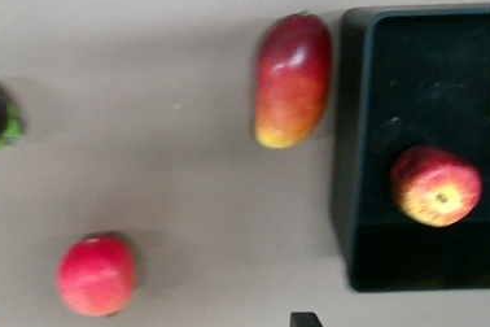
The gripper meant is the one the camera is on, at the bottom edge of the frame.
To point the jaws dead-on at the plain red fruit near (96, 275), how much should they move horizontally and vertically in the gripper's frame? Left: 6.7 centimeters, then down: 9.9 centimeters.
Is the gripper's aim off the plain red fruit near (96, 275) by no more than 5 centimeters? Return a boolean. False
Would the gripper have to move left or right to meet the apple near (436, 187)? Right.
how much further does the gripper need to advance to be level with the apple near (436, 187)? ~26.9 centimeters.
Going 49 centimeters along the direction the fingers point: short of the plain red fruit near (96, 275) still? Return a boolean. False
